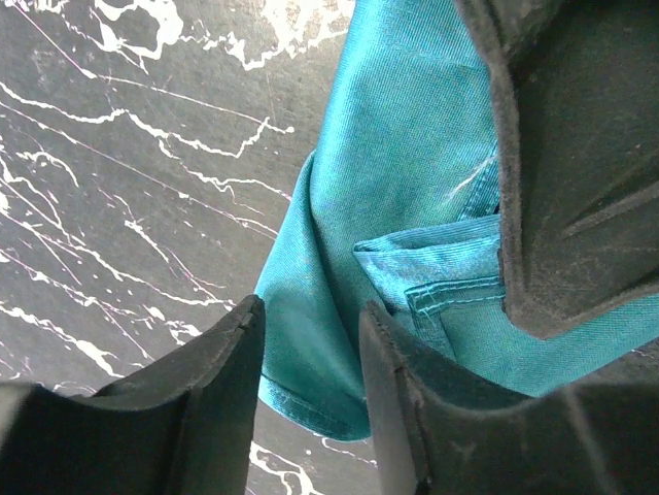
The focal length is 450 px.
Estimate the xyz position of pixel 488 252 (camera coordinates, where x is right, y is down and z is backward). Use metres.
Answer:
(0.044, 0.001, -0.123)

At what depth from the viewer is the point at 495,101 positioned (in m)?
0.073

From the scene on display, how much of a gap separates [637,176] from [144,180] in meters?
0.175

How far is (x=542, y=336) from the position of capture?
0.394 feet

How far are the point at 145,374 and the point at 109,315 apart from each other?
0.175m

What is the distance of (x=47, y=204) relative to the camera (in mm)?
221

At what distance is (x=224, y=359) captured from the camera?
0.090 metres

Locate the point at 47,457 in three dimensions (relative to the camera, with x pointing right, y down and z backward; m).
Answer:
(-0.022, 0.016, -0.033)

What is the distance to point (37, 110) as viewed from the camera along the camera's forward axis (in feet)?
0.654

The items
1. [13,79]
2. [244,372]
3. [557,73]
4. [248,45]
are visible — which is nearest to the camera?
[557,73]

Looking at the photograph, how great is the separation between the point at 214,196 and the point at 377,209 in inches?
2.88

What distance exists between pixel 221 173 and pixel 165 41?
2.03 inches

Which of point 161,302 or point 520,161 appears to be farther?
point 161,302

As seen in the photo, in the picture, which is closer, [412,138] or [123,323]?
[412,138]

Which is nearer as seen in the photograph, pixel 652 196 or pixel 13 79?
pixel 652 196

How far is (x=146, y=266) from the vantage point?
0.210 metres

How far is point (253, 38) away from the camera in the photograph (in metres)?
0.149

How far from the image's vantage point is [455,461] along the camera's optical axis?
0.172 ft

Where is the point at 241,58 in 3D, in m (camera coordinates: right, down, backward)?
(-0.030, -0.065, -0.153)

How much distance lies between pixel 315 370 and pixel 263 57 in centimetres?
11.1

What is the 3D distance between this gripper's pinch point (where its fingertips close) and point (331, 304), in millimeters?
7

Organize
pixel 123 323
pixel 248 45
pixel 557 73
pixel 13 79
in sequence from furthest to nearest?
1. pixel 123 323
2. pixel 13 79
3. pixel 248 45
4. pixel 557 73

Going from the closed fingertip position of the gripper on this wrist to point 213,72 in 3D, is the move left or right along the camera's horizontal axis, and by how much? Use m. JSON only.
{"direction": "left", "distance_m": 0.035}

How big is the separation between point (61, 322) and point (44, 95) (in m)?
0.132

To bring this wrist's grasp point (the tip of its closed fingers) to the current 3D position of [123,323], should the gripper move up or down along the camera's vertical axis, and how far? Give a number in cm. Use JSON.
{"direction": "down", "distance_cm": 2.1}

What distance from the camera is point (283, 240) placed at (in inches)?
6.01

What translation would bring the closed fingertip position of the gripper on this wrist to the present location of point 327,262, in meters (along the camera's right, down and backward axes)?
(0.006, -0.014, -0.001)
